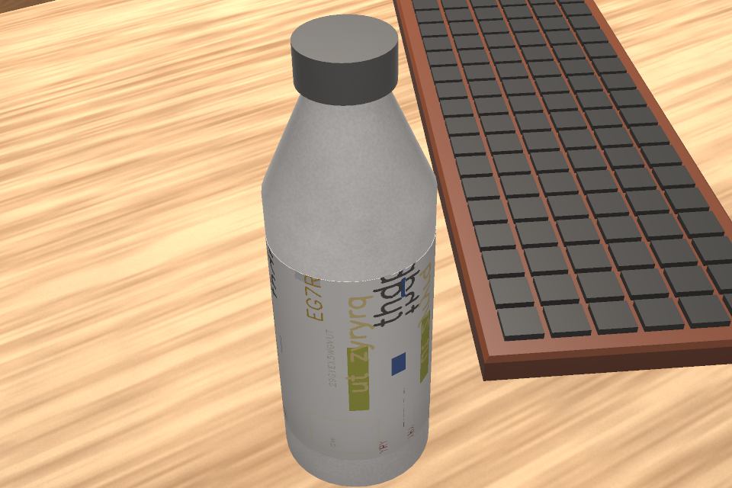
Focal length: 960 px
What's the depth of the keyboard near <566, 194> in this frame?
46.1 cm.

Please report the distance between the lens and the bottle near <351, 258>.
28.2 cm.

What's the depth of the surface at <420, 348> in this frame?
32.1 cm.

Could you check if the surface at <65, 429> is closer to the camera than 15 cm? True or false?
False.

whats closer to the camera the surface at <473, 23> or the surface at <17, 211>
The surface at <17, 211>.

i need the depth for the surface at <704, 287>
40.4 cm.

